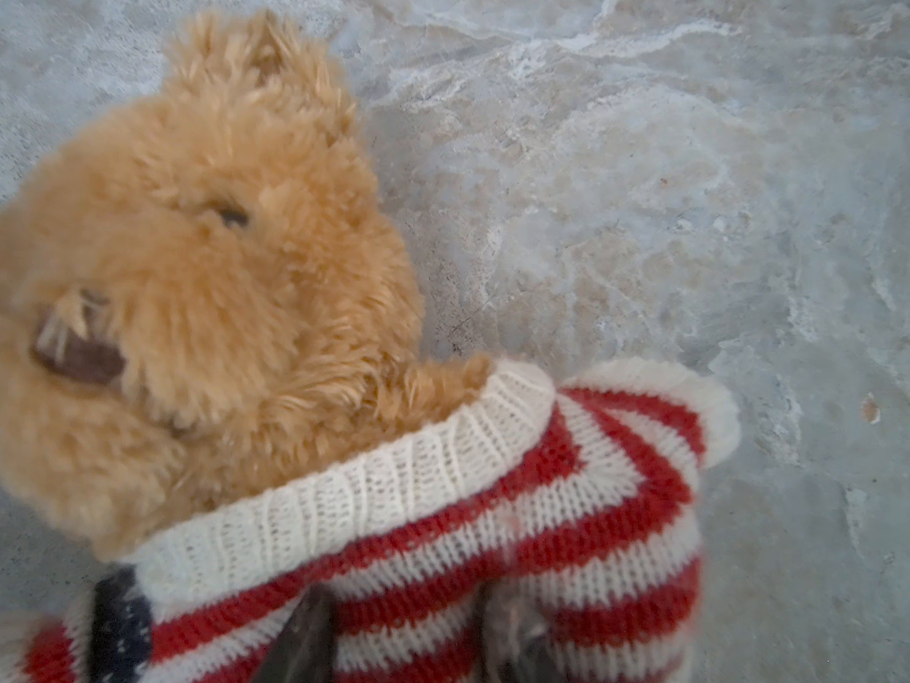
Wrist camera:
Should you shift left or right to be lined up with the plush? Easy: left.
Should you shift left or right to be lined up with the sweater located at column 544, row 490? Easy: right.
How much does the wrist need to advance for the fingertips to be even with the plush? Around 1.1 cm to go.
